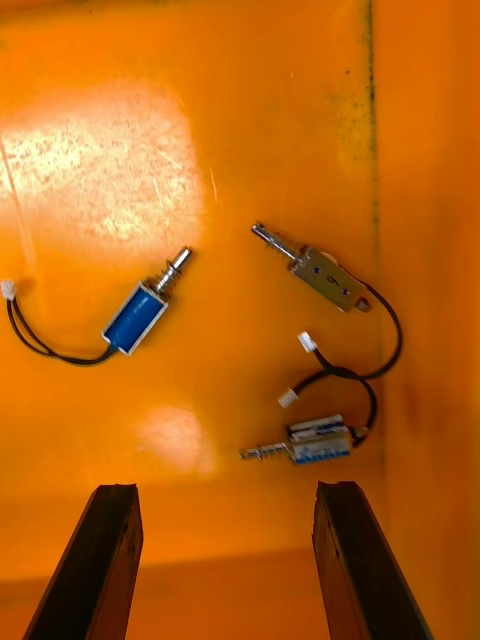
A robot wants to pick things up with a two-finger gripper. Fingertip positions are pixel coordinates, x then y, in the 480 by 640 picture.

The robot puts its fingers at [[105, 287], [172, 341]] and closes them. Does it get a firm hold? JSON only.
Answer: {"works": true}

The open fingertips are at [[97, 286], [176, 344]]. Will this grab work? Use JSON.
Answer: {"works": true}

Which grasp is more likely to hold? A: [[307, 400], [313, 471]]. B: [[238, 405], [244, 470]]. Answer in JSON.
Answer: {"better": "A", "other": "slips"}

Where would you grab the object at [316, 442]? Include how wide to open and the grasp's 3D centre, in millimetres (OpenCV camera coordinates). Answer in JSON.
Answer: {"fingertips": [[297, 405], [307, 468]], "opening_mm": 35, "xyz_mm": [35, 62, 192]}

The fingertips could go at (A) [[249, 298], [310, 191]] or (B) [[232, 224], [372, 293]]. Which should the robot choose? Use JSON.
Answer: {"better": "A", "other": "blocked"}

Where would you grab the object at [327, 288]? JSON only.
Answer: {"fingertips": [[277, 294], [330, 224]]}

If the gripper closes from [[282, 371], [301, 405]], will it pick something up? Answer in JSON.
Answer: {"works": true}

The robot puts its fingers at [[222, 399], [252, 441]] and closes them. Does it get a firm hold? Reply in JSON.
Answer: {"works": false, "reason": "misses"}

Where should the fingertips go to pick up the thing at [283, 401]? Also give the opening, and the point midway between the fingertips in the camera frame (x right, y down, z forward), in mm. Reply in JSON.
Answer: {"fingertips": [[277, 365], [307, 408]], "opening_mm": 28, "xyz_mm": [30, 36, 187]}

